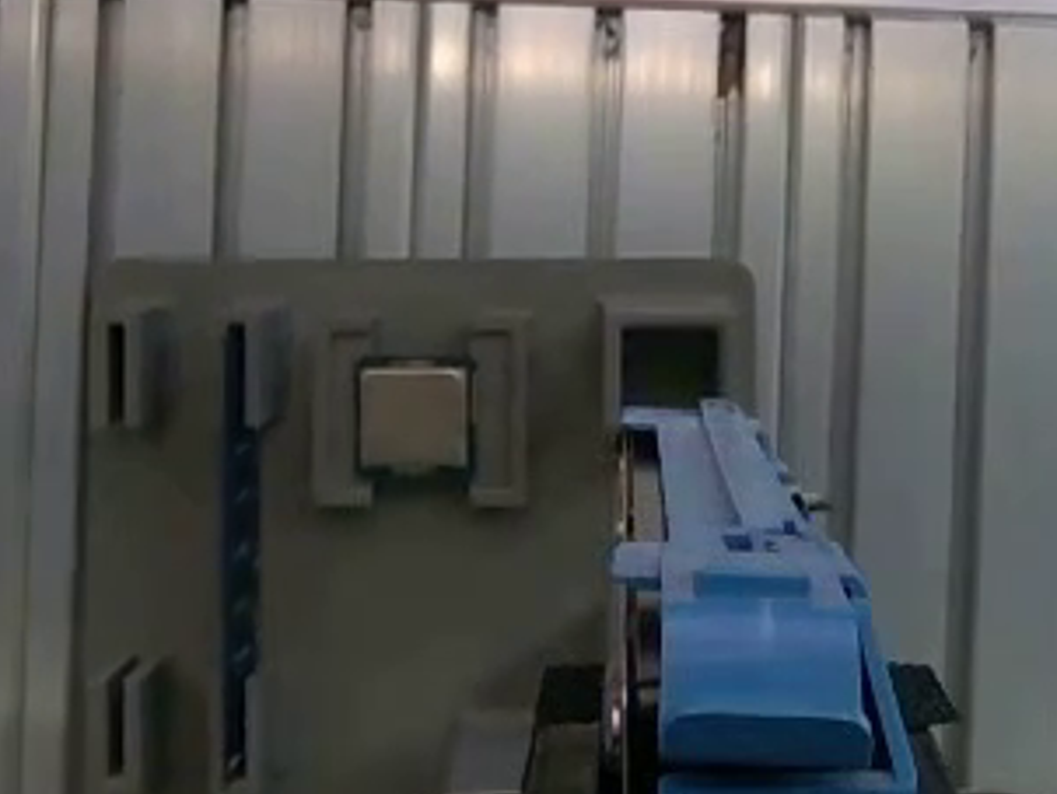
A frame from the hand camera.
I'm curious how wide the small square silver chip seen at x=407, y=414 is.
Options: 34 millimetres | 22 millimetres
34 millimetres
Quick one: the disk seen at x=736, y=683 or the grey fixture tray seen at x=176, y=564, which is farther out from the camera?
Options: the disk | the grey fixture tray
the grey fixture tray
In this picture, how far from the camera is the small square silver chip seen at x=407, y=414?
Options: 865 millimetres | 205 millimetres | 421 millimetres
421 millimetres
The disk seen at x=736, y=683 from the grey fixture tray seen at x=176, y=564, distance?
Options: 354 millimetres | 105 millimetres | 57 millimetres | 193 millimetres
354 millimetres
